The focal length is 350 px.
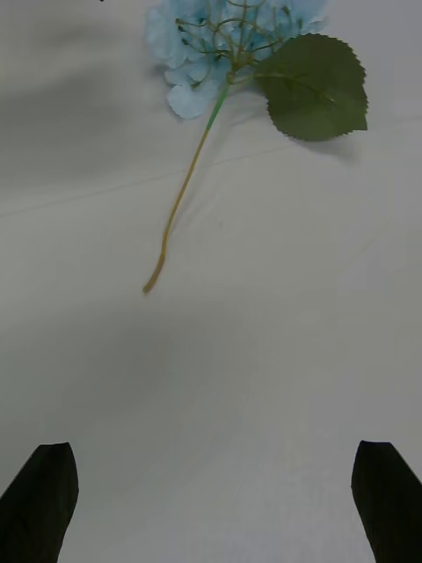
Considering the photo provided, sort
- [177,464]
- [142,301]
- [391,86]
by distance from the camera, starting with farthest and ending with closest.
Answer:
1. [391,86]
2. [142,301]
3. [177,464]

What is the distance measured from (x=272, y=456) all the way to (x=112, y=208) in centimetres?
25.5

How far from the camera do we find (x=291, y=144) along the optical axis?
0.331 m

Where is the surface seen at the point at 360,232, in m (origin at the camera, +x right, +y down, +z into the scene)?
(0.136, -0.044, 0.304)

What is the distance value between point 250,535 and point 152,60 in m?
0.452

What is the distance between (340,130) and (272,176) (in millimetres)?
77

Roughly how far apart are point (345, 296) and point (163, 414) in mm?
179

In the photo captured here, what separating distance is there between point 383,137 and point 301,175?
0.294ft

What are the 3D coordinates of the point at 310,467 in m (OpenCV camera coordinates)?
(0.079, 0.140, 0.260)

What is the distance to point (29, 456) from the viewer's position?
27.8cm

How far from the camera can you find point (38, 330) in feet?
0.995

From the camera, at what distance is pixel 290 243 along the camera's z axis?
12.07 inches

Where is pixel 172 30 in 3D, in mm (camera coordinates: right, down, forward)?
(-33, -244, 331)

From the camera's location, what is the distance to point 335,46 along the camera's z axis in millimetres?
288

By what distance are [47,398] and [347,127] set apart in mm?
358

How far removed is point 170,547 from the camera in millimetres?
253

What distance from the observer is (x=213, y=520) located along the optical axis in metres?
0.256

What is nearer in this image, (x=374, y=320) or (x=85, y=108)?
(x=374, y=320)

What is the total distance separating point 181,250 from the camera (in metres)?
0.312

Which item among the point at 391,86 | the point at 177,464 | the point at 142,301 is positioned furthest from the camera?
the point at 391,86

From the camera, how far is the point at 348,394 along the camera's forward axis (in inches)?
10.69

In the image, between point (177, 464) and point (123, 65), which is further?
point (123, 65)

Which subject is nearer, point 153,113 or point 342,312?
point 342,312
